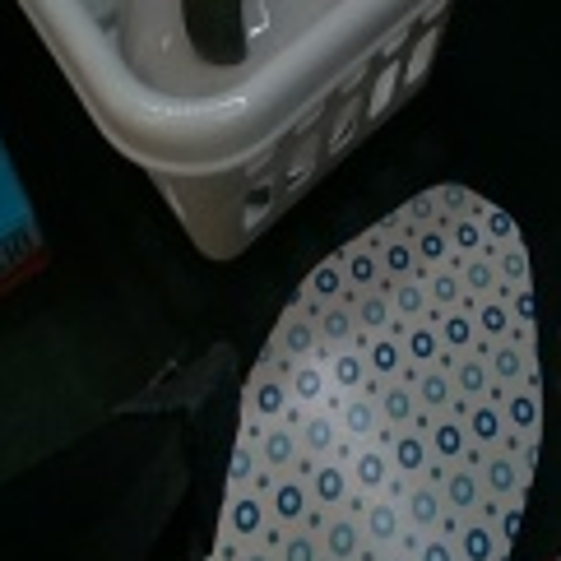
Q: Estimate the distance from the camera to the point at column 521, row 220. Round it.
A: roughly 32 centimeters
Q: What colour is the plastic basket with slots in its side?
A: White
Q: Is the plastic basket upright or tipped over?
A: Upright
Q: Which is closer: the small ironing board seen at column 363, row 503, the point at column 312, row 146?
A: the small ironing board seen at column 363, row 503
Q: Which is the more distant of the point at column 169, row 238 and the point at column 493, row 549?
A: the point at column 169, row 238
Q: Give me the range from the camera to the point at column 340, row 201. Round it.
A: roughly 32 centimeters
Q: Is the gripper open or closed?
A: Can't tell, no gripper is clearly visible
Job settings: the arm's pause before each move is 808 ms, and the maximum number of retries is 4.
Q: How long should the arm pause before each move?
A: The arm should pause for 808 ms before each move.
